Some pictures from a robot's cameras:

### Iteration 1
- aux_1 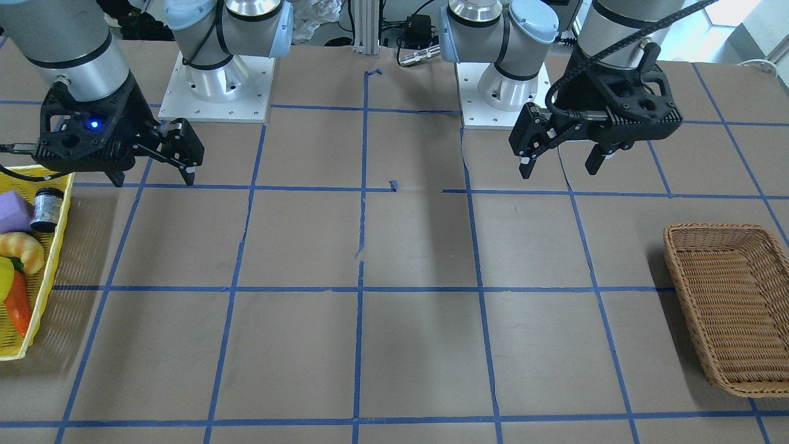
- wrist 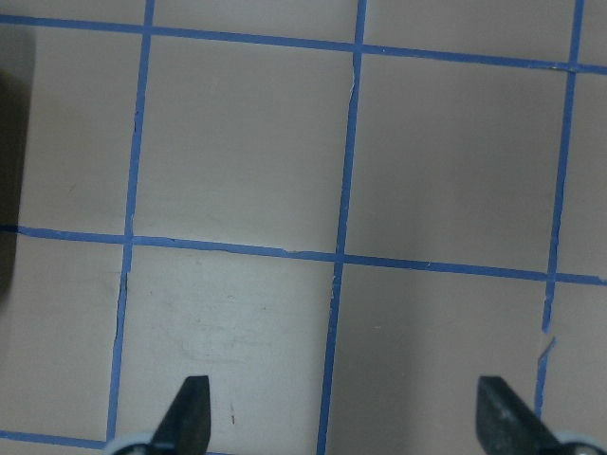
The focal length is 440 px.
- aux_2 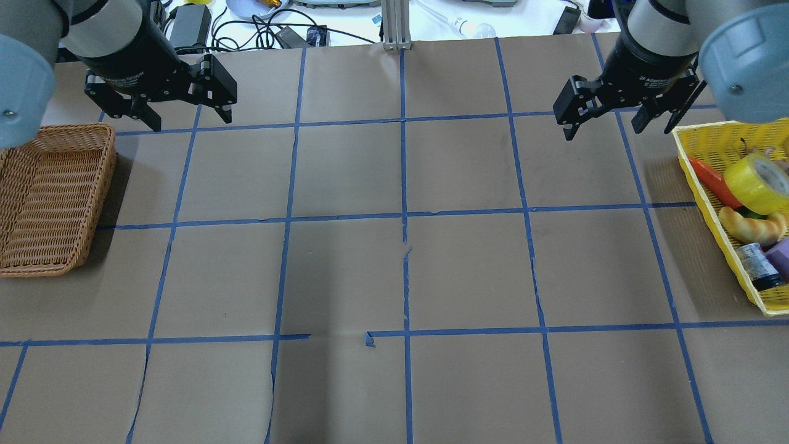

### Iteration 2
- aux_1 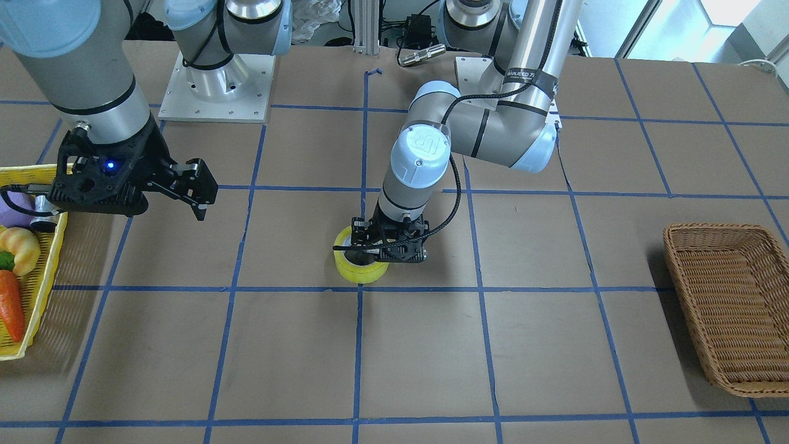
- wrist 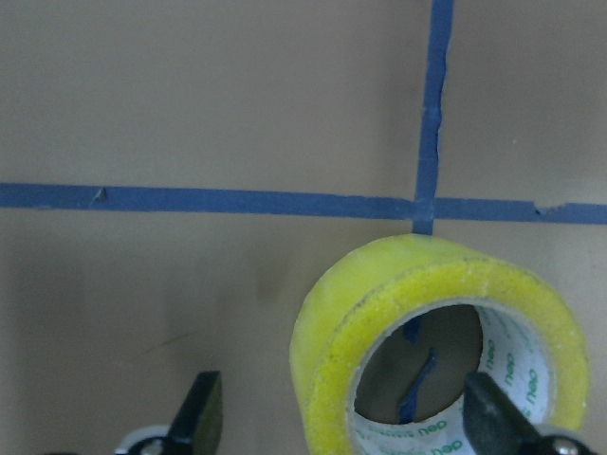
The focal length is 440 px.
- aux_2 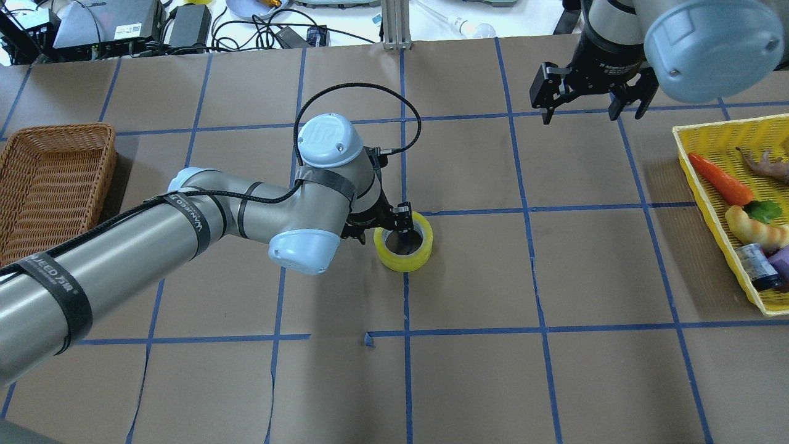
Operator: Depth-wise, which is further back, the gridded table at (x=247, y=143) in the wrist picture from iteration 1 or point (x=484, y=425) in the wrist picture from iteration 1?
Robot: The gridded table at (x=247, y=143) in the wrist picture from iteration 1
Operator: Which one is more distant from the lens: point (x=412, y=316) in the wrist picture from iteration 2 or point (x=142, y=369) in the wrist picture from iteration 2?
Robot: Point (x=142, y=369) in the wrist picture from iteration 2
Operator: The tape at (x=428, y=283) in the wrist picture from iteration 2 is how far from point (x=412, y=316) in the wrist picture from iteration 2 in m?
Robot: 0.013 metres
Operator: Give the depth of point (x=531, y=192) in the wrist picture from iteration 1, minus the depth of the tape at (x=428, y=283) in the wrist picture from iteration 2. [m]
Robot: 0.343 metres
